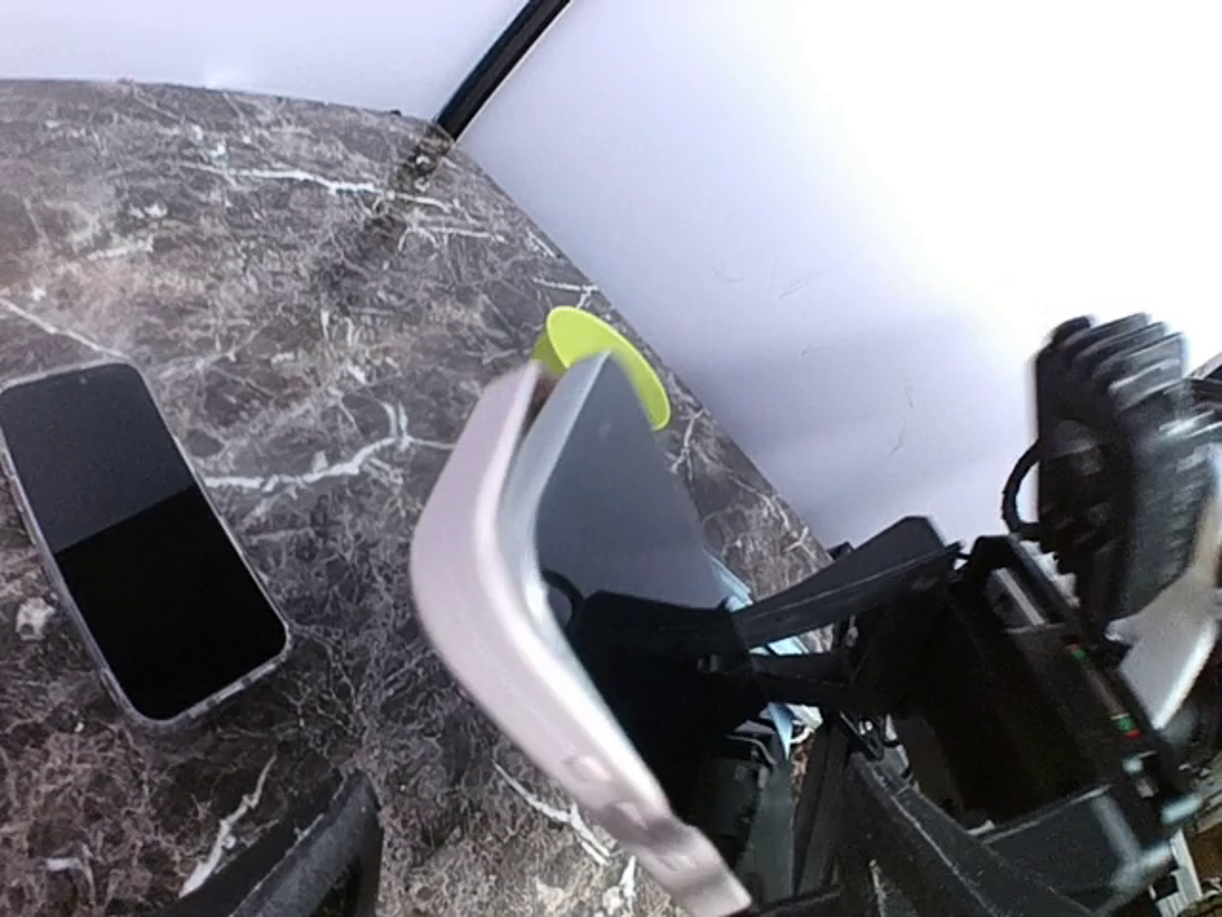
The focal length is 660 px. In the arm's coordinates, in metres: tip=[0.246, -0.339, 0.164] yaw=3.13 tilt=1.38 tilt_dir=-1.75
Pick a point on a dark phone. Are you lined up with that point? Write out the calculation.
Dark phone: at (184, 629)
Where the gripper would land if lowered vertically: (611, 809)
Offset right in the picture: about -0.072 m
Offset up in the picture: about 0.076 m
Picture right, in the arm's axes = (cos(yaw), sin(yaw)) = (cos(3.13), sin(3.13)) = (-1.000, 0.012)
Picture up, in the arm's axes = (-sin(yaw), cos(yaw)) = (-0.012, -1.000)
Move = offset right * picture right + offset up * picture up = -0.072 * (-1.000, 0.012) + 0.076 * (-0.012, -1.000) = (0.071, -0.077) m
Target = tip + move = (0.246, -0.339) + (0.071, -0.077) = (0.317, -0.416) m
Distance to move = sqrt(0.071^2 + (-0.077)^2) = 0.105 m
Lined up (within 0.02 m)? 0.105 >= 0.02, so no
